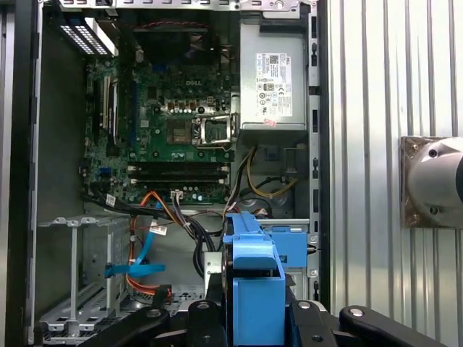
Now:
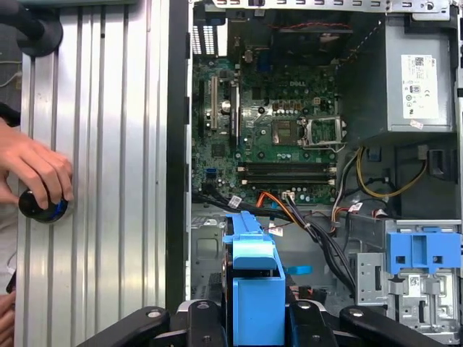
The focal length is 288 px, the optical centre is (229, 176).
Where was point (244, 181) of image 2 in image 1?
[133, 180]
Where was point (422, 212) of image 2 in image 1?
[301, 211]
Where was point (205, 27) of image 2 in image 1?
[78, 27]
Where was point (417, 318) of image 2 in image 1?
hidden
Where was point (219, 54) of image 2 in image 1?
[114, 54]
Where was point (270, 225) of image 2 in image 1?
[152, 224]
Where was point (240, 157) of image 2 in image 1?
[134, 157]
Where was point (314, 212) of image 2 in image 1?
[207, 212]
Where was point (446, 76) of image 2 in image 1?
[302, 74]
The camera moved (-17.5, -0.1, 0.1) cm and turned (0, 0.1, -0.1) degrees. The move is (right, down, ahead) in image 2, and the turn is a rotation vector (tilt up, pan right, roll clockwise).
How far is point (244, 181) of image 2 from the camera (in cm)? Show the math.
Match in image 1: (133, 180)
Lens distortion: small
Without the rotation = (133, 180) rotated by (0, -0.1, 0.1) degrees = (132, 180)
Parallax in x = 132 - 244 = -112 px
Pixels from centre = 132 - 229 = -97 px
Depth = (focal length * move right - pixels from centre * move ahead) / parallax = (288 * (-17.5) - (-97) * 0.1) / (-112) = (-5040 - (-9.7)) / (-112) = -5030.3 / (-112) = 44.9 cm
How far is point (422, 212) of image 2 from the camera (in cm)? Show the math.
Match in image 1: (301, 211)
Lens distortion: small
Without the rotation = (301, 211) rotated by (0, -0.1, 0.1) degrees = (300, 211)
Parallax in x = 300 - 422 = -122 px
Pixels from centre = 300 - 229 = 71 px
Depth = (focal length * move right - pixels from centre * move ahead) / parallax = (288 * (-17.5) - 71 * 0.1) / (-122) = (-5040 - 7.1) / (-122) = -5047.1 / (-122) = 41.4 cm
